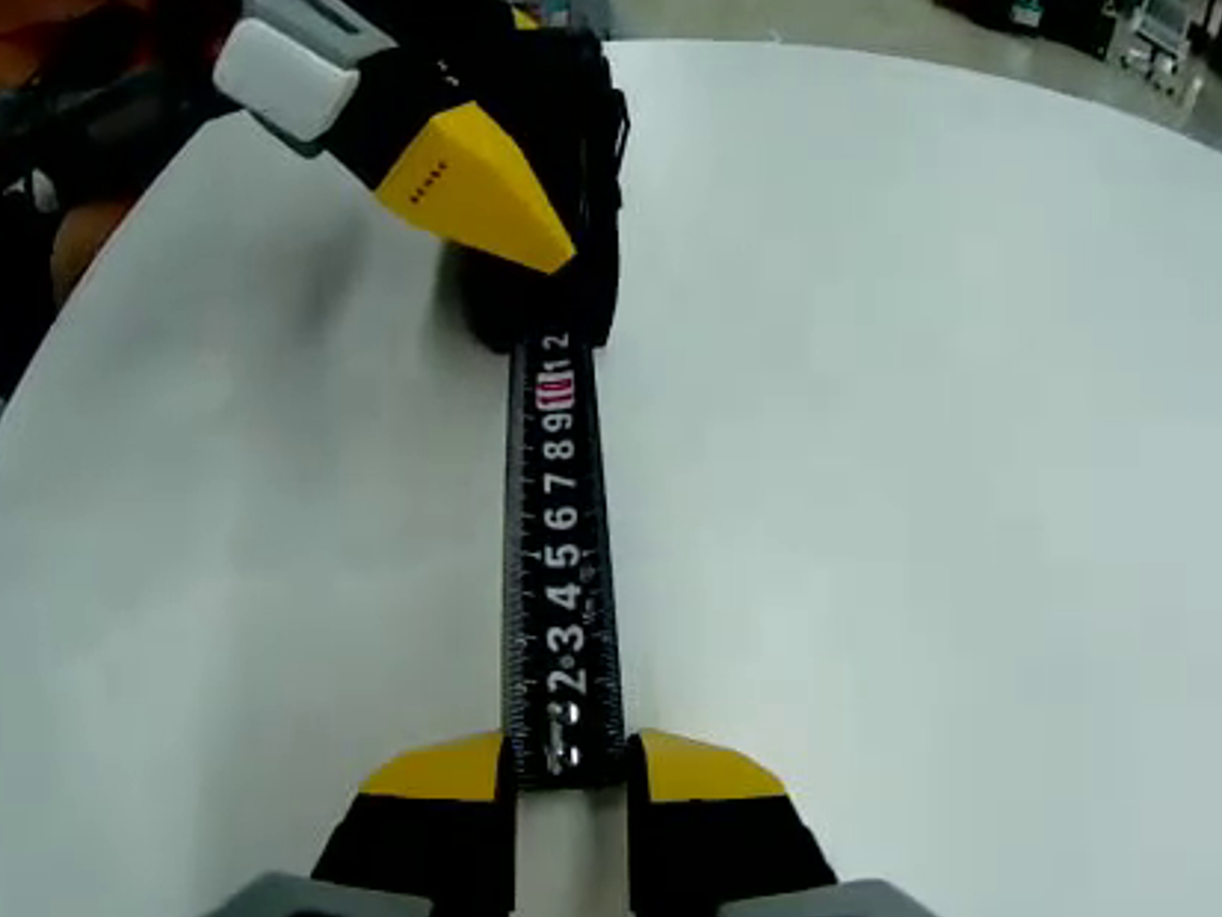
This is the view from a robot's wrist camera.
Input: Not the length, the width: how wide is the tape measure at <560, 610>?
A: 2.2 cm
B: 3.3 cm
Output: A
